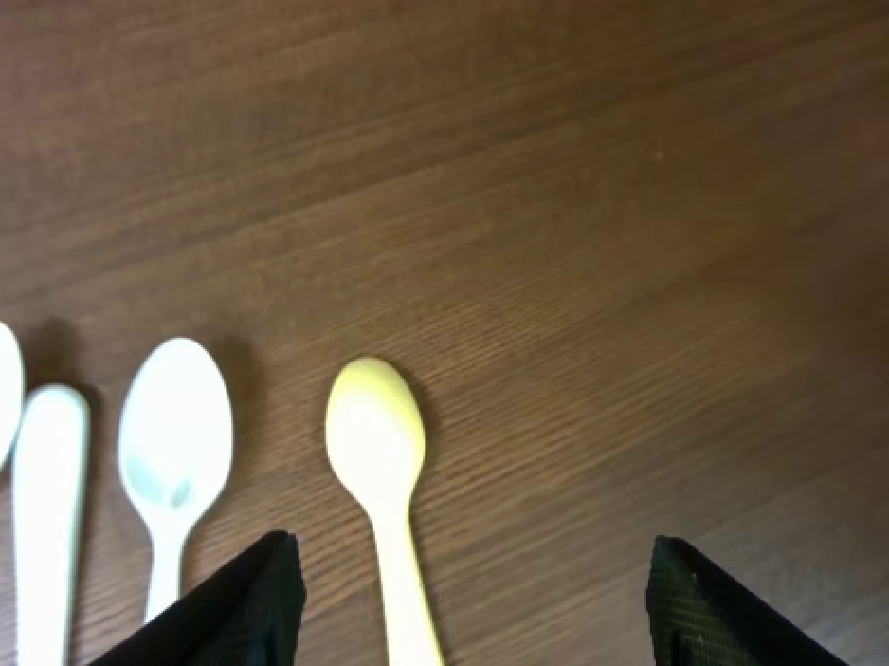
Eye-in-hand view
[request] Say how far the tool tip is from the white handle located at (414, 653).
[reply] Estimated at 12.9cm.
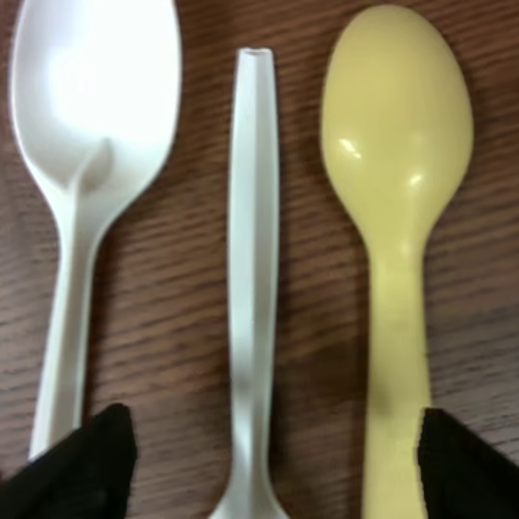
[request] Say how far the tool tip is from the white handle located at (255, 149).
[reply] Estimated at 6.3cm.
